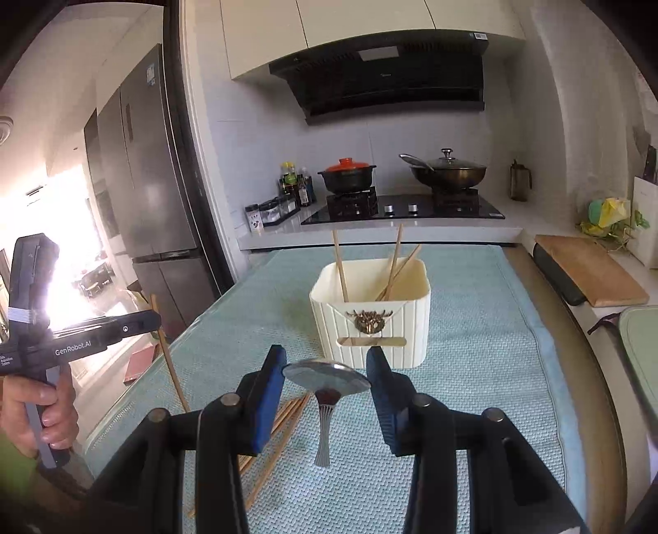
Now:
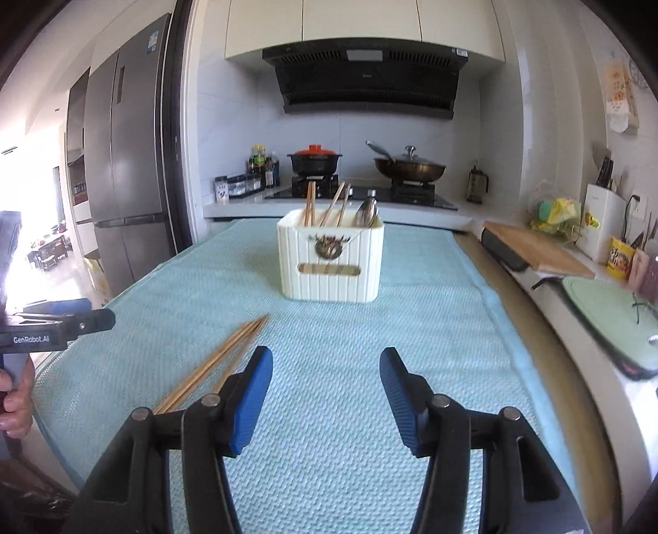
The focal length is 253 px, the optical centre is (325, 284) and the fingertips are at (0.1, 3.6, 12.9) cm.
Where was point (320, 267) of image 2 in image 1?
[362, 340]
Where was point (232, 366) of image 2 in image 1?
[277, 451]
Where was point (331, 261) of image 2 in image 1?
[373, 334]
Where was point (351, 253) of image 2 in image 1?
[395, 325]
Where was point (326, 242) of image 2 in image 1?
[366, 317]
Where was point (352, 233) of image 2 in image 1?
[395, 306]
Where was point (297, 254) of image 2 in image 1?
[336, 328]
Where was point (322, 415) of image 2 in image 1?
[362, 505]
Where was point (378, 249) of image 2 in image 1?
[425, 317]
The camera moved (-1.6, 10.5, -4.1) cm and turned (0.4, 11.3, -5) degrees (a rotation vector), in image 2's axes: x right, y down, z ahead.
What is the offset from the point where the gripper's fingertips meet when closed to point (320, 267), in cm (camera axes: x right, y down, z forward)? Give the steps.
Match in image 1: (362, 340)
Lens distortion: small
Corrected for the turn = (362, 340) rotated by (-0.4, -11.3, 5) degrees = (307, 342)
Shift in y = 342 - 267 = 75 px
Pixels from centre = 342 - 284 = 58 px
Depth = (focal length · move down - pixels from centre · move ahead) / shift = (253 · 10.5 - 58 · (-4.1)) / 75 = (2656.5 - (-237.8)) / 75 = 2894.3 / 75 = 38.6 cm
Right of the camera ≈ -0.6 cm
Down from the camera ≈ -2.6 cm
Offset = (right, down, depth) - fingertips = (-0.6, -2.6, 38.6) - (0.1, 3.6, 12.9) = (-0.7, -6.2, 25.7) cm
If I closed now, would that point be between the fingertips? no
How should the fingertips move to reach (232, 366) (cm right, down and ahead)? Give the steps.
Match in image 1: (277, 451)
Lens distortion: too large to triangulate
Depth ≈ 28.2 cm
Right of the camera ≈ -11.3 cm
Down from the camera ≈ 10.0 cm
Offset = (right, down, depth) - fingertips = (-11.3, 10.0, 28.2) - (0.1, 3.6, 12.9) = (-11.4, 6.4, 15.3) cm
If I closed now, would that point be between the fingertips? no
